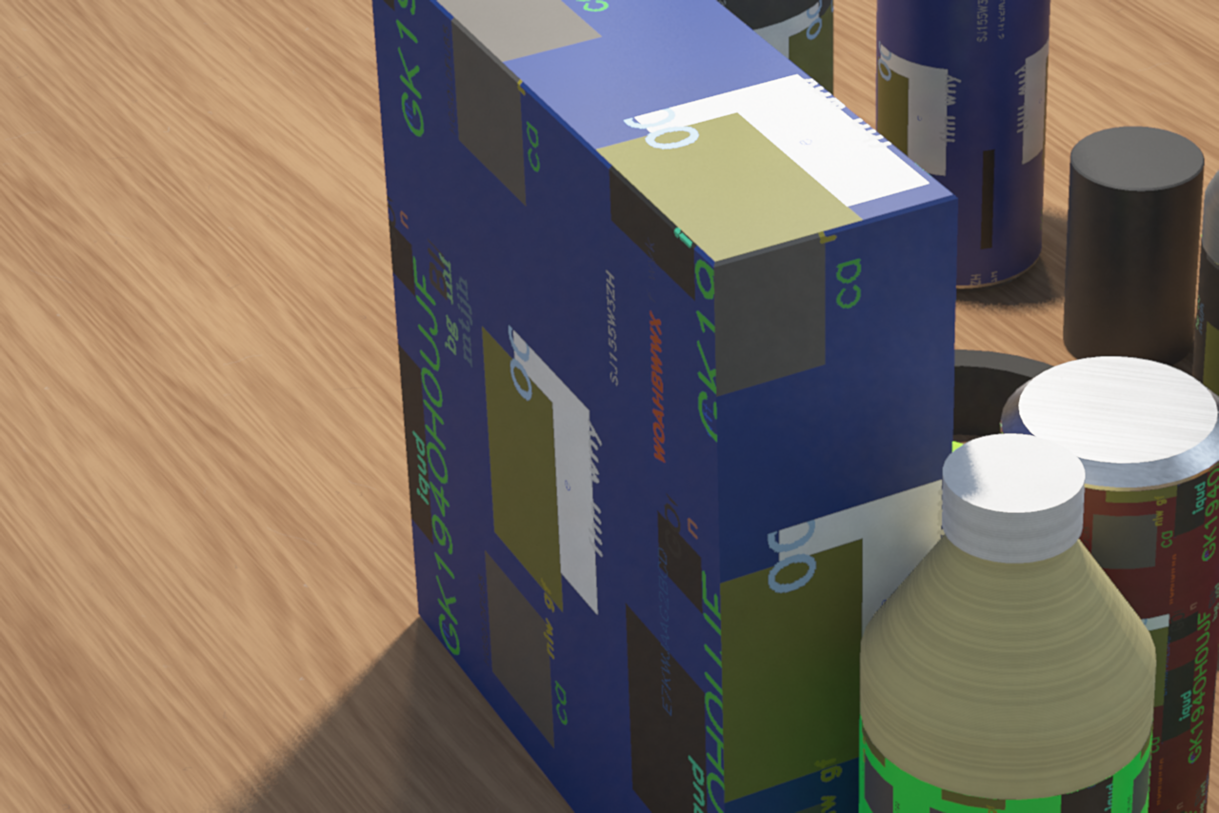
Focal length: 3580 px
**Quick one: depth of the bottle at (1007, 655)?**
75.8 centimetres.

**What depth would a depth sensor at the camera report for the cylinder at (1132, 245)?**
105.8 centimetres.

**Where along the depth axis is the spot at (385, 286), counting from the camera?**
114.1 centimetres.

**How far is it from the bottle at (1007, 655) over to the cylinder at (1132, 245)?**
32.4 centimetres.

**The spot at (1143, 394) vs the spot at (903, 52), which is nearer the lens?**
The spot at (1143, 394).

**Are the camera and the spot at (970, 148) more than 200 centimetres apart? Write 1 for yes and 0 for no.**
0

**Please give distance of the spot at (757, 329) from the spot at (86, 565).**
32.3 centimetres.

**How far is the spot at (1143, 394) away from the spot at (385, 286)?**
37.4 centimetres.

